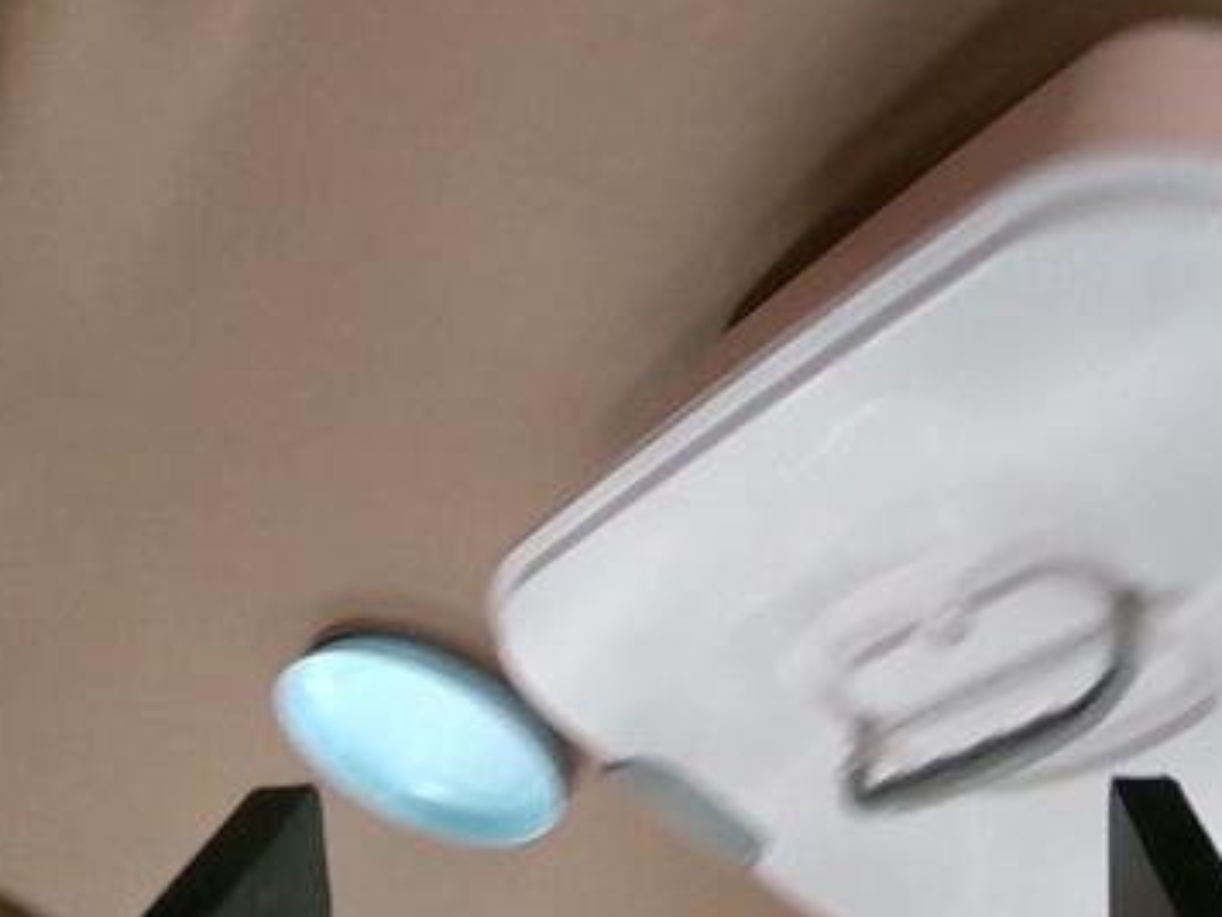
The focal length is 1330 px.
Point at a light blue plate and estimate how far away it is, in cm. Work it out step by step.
Position in the image: (399, 719)
Endpoints: (291, 671), (561, 806)
Span in pixels = √((561 - 291)² + (806 - 671)²) = 302 px
Real span ≈ 18.1 cm
Distance = focal length × real span / span in pixels = 1330 × 18.1 / 302 = 79.7 cm
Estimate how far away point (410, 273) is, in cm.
58.2
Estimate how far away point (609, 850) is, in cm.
84.9
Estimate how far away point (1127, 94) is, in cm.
36.4
